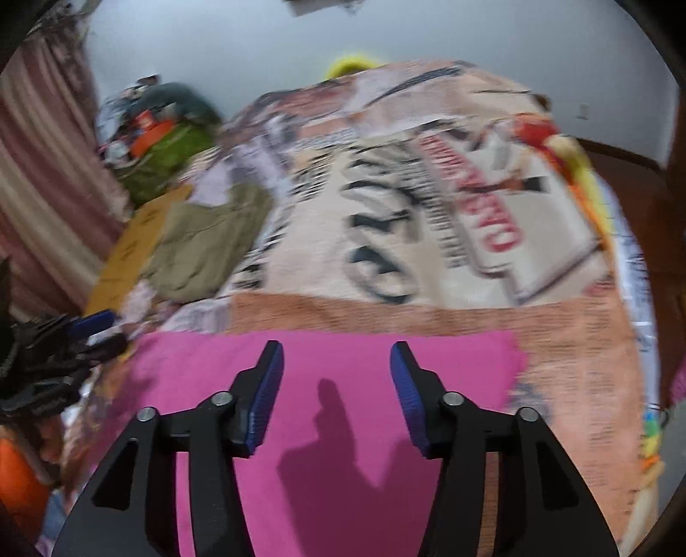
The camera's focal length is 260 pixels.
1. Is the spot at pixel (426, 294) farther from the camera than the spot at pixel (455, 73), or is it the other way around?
spot at pixel (455, 73)
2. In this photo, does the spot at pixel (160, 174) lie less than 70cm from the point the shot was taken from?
no
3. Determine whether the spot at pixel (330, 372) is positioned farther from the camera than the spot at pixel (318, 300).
no
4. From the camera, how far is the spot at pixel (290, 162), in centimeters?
47.7
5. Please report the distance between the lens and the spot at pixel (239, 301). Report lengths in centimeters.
26.9
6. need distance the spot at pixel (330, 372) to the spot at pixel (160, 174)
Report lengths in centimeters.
161.1
